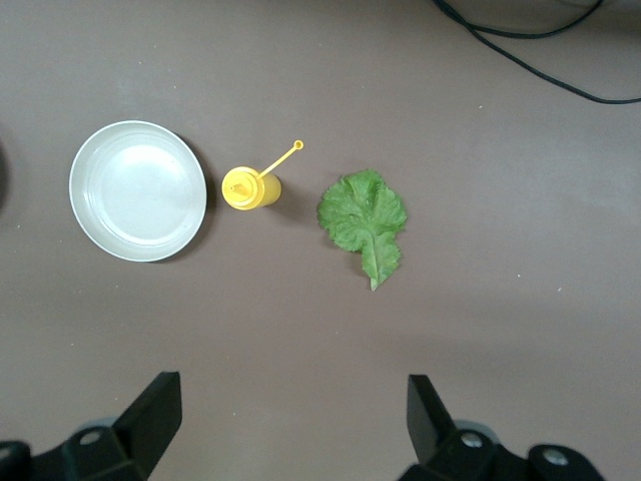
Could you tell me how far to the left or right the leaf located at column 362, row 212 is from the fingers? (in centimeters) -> Relative to the jaws, the side-to-side position of the leaf located at column 362, row 212 is 6.9 cm right.
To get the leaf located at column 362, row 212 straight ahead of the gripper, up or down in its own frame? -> For pointing at the leaf located at column 362, row 212, the required vertical shift in the end effector's frame is up.
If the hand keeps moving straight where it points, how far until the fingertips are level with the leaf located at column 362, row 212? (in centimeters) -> The leaf located at column 362, row 212 lies ahead of the gripper tips, along the gripper axis, by 38.9 cm.
